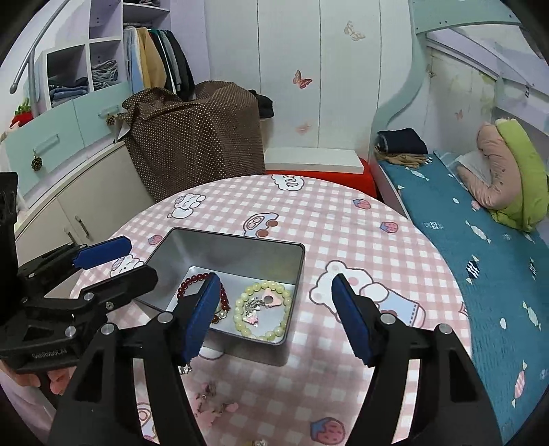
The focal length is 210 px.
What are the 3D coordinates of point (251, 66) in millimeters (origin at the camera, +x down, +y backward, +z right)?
(-1026, -1105, -150)

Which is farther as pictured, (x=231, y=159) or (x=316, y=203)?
(x=231, y=159)

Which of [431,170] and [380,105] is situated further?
[380,105]

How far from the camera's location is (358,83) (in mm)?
1073

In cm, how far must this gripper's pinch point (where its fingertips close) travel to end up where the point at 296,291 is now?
2.7

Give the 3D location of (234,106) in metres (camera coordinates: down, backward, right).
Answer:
(-0.498, -0.800, -0.173)

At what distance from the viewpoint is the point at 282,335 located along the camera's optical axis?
0.18 m

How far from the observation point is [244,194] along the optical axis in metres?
0.38

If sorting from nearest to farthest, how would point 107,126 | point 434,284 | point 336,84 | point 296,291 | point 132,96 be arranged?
point 296,291 < point 434,284 < point 107,126 < point 132,96 < point 336,84

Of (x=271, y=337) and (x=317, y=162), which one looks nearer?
(x=271, y=337)

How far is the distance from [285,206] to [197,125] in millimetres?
544

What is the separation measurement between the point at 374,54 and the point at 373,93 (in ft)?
0.94

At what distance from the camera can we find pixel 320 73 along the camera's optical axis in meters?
1.08

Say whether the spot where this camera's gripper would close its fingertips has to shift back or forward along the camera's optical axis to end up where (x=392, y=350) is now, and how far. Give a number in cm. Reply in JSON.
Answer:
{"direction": "back", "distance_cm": 7.6}

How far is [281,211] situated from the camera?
33.6cm

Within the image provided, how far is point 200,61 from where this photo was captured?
1.04 metres

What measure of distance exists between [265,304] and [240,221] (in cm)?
15.1

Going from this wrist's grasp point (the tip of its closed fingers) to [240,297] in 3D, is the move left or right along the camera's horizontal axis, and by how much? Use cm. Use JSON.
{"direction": "left", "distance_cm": 3.7}

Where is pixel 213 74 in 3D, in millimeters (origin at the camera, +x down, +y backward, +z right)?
(-1022, -1157, -420)

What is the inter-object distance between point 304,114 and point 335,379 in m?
1.44

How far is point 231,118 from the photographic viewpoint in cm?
79.1

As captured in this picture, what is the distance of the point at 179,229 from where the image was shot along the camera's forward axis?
8.33 inches

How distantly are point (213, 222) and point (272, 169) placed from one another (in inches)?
39.16

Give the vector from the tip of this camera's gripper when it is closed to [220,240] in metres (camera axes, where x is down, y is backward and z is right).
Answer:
(-0.019, -0.077, -0.055)

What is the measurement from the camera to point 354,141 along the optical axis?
1337mm

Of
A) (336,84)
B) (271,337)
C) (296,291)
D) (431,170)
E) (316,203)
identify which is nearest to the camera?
(296,291)

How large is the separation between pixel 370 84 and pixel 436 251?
1.30 meters
